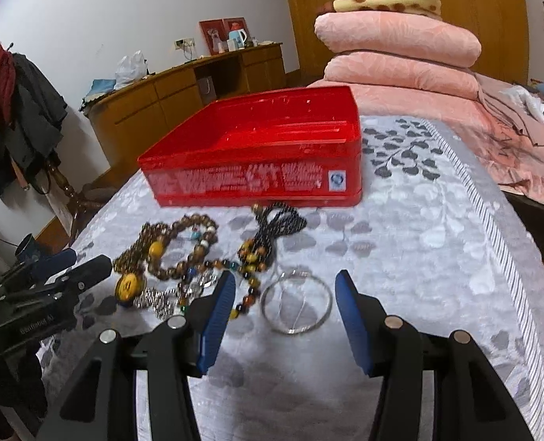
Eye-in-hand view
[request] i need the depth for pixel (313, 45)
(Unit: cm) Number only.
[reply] 309
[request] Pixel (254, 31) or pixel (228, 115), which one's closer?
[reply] pixel (228, 115)
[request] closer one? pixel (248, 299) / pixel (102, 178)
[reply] pixel (248, 299)
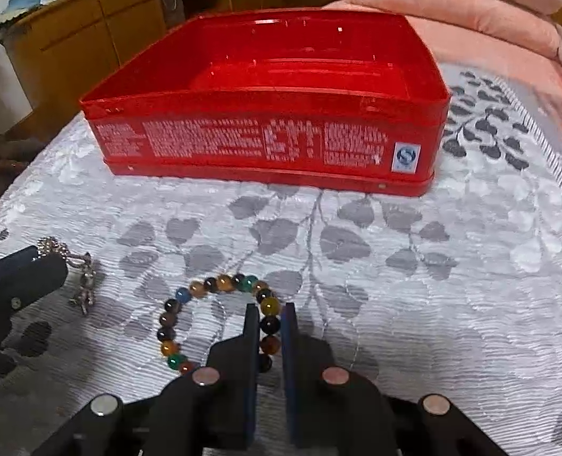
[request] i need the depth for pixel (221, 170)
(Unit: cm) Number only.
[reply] 21
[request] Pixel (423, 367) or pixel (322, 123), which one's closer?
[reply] pixel (423, 367)
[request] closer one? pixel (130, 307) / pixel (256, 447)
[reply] pixel (256, 447)
